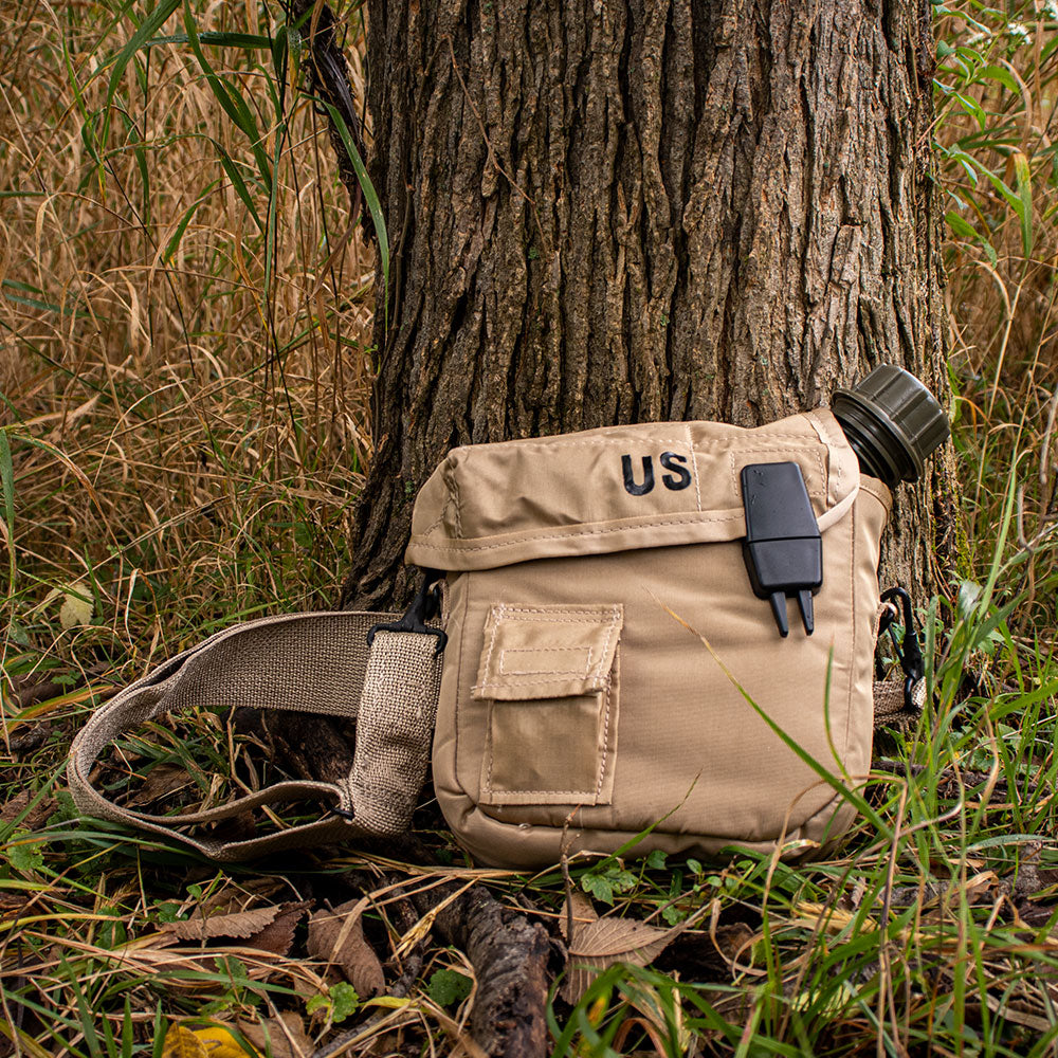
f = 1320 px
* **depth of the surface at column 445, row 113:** 27 in
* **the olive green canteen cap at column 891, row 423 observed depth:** 25 in
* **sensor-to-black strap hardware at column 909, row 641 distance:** 26 in
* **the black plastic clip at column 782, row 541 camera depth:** 24 in
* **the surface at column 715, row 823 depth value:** 23 in
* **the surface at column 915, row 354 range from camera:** 28 in
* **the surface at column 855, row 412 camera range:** 26 in
